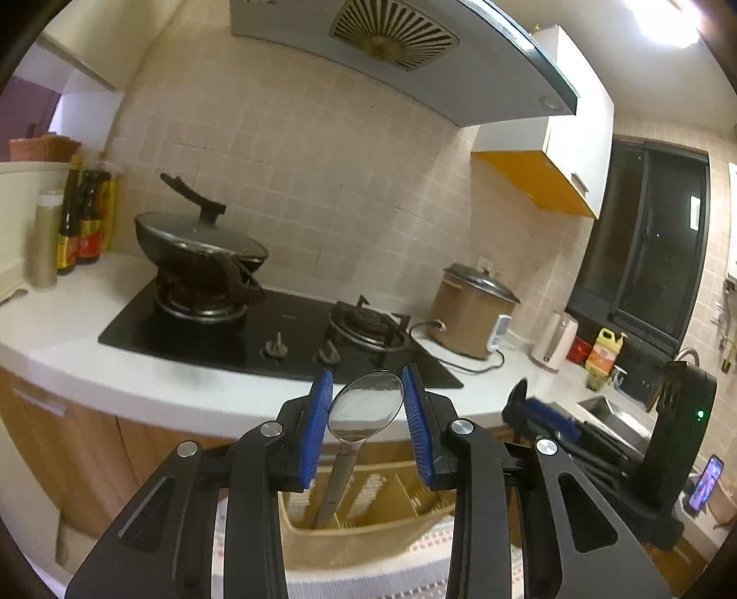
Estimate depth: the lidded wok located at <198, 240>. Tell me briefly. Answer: 0.397 m, roughly.
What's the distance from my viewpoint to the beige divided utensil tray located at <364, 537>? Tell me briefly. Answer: About 0.200 m.
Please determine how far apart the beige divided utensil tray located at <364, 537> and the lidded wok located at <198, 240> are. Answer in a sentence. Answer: I get 0.468 m.
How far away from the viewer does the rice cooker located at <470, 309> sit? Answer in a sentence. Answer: I'd estimate 0.802 m.
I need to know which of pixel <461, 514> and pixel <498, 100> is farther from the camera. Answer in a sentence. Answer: I think pixel <498, 100>.
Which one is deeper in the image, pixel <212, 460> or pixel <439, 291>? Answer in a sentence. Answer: The more distant is pixel <439, 291>.
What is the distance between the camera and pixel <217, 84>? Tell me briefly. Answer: Somewhere near 0.564 m.
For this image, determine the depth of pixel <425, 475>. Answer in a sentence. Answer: Its depth is about 0.069 m.
